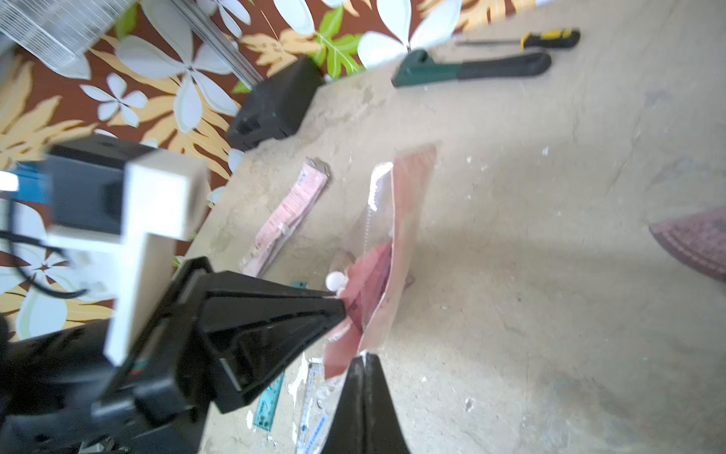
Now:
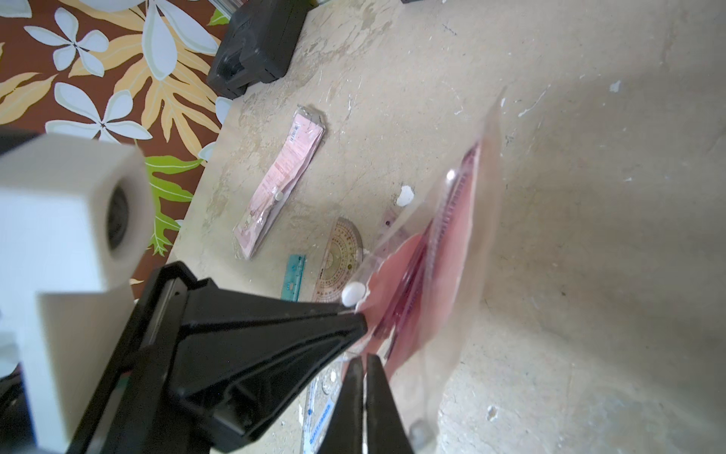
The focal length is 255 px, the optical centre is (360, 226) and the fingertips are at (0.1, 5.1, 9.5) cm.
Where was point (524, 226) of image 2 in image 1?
[488, 249]
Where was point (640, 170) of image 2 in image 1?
[565, 207]
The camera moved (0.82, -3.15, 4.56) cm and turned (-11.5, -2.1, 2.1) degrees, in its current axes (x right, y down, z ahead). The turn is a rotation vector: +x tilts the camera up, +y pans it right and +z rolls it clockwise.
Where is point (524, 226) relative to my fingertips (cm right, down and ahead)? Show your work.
In image 1: (488, 249)
Lens distortion: small, but non-square pixels can throw off triangulation
Depth by eye ≈ 18.6 cm
Right of the camera = (x - centre x) × depth / focal length = (524 - 360) × 18.6 / 255 = 12.0 cm
Down from the camera = (y - centre y) × depth / focal length = (226 - 226) × 18.6 / 255 = 0.0 cm
Offset = (right, down, depth) - fingertips = (12.0, 0.0, 18.6) - (0.1, 5.1, 9.5) = (11.9, -5.1, 9.1) cm
If I closed now, would that point be between the fingertips? no
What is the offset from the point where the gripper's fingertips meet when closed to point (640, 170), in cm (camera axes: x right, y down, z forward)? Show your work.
In image 1: (565, 207)
Lens distortion: small
With the camera's turn undone = (565, 207) rotated by (11.5, 2.1, -2.1) degrees = (588, 144)
Parallax in x = 588 - 640 = -52 px
Pixels from centre = 588 - 360 = 228 px
Depth = (focal length × move right - pixels from centre × move ahead) / parallax = (255 × 0.82 - 228 × 4.56) / (-52) = (209.1 - 1039.68) / (-52) = -830.58 / (-52) = 16.0 cm
Right of the camera ≈ 17.6 cm
Down from the camera ≈ -3.3 cm
Offset = (right, down, depth) - fingertips = (17.6, -3.3, 16.0) - (0.1, 5.1, 9.5) = (17.5, -8.4, 6.5) cm
If I closed now, would that point be between the fingertips? no
